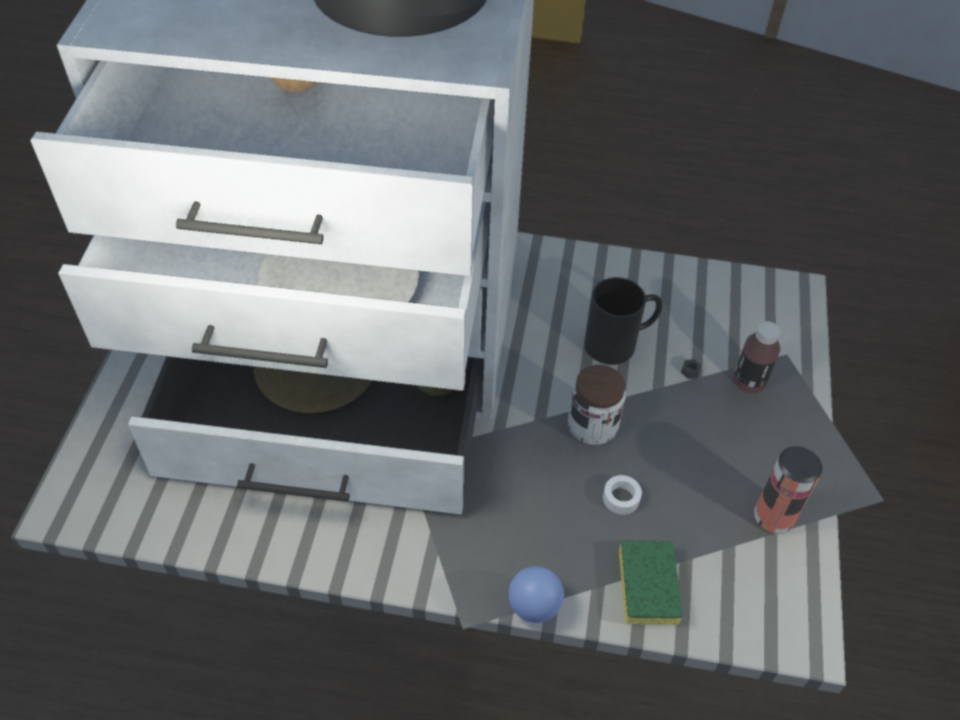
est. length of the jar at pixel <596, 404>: 0.1 m
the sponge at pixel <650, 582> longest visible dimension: 0.1 m
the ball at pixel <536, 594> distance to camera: 1.2 m
